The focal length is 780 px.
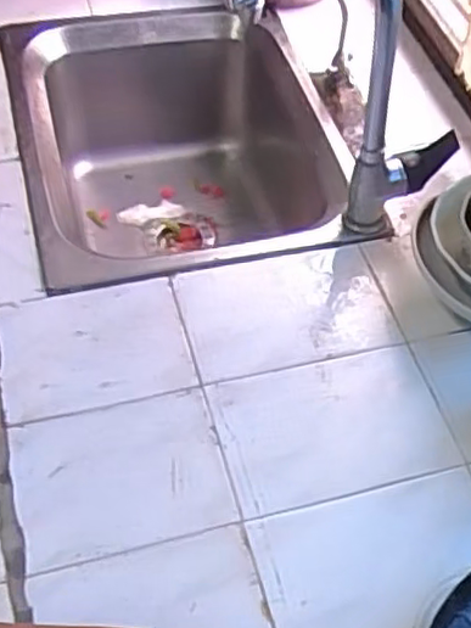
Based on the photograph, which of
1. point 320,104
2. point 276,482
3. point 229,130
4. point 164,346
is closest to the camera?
point 276,482

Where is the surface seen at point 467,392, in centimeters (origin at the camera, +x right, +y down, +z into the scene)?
(23.1, 7.8, 76.0)

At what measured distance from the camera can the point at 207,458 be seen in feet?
2.346

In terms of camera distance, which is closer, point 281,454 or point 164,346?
point 281,454

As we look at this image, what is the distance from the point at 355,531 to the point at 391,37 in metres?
0.476

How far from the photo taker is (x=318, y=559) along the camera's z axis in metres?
0.665

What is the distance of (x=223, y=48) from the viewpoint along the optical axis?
113.3 cm

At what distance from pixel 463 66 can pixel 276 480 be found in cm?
58.3

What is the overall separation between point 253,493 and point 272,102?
0.671 m

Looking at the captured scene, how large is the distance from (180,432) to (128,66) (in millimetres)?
618

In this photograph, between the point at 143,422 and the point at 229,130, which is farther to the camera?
the point at 229,130

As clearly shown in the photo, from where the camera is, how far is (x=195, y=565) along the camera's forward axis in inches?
25.86

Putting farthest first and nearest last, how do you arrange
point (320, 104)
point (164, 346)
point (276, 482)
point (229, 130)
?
point (229, 130)
point (320, 104)
point (164, 346)
point (276, 482)

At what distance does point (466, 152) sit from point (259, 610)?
632 millimetres

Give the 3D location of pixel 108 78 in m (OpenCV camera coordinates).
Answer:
(-0.179, -0.333, 1.142)

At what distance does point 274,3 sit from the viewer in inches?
44.72

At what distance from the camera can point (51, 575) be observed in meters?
0.649

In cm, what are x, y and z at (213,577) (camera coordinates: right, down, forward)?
(-1.8, 22.3, 65.1)

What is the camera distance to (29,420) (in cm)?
73.7

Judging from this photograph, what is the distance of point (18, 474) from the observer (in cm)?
70.6

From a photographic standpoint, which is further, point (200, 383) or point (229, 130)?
point (229, 130)

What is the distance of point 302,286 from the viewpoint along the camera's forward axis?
848 millimetres

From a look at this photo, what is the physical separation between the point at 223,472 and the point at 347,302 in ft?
0.814
